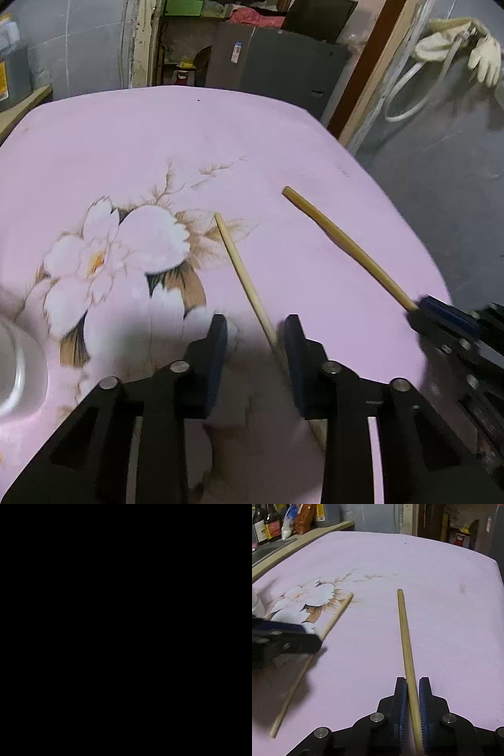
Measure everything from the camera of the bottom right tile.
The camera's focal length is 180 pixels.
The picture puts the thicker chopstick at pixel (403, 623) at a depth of 7.1 inches.
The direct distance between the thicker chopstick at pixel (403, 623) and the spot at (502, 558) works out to 37.2 inches.
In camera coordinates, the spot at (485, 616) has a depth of 7.1 inches.
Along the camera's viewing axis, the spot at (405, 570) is 10.5 inches out.
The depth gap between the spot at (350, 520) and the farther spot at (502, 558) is 4.0 inches.
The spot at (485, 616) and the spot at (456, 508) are 70.7 inches apart.
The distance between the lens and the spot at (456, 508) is 53.7 inches.
